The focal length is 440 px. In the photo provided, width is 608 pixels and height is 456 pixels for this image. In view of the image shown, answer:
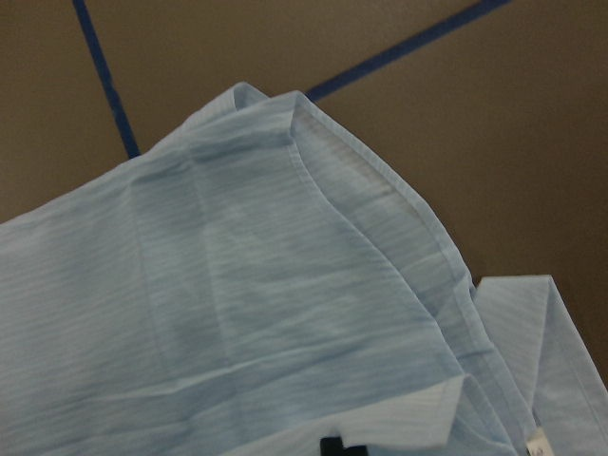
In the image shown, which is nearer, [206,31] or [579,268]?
[579,268]

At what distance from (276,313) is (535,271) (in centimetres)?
16.0

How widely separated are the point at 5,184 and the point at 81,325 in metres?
0.13

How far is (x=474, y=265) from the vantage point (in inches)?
10.51

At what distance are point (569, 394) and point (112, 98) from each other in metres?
0.37

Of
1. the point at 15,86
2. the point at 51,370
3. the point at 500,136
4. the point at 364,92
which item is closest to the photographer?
the point at 500,136

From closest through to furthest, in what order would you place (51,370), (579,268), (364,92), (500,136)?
(579,268) < (500,136) < (364,92) < (51,370)

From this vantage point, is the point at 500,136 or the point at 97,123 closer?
the point at 500,136

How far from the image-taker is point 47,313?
326mm

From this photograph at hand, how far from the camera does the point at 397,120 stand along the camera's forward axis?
290 millimetres

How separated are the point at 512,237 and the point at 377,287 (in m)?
0.09

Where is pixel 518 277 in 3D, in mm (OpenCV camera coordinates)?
(124, 30, 257)

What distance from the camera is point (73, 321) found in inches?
12.62

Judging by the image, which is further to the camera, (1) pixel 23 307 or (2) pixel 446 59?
(1) pixel 23 307

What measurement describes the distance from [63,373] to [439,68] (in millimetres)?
337

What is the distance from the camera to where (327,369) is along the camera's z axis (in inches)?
10.78

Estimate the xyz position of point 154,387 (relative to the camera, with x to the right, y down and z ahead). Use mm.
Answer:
(-102, 108, 296)

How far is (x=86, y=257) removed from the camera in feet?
1.07

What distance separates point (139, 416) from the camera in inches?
11.61

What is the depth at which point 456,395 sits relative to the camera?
0.758ft

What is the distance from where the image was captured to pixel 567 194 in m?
0.26

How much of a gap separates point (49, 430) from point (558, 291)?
34.9cm

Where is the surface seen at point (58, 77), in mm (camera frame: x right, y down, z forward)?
(-199, -120, 353)
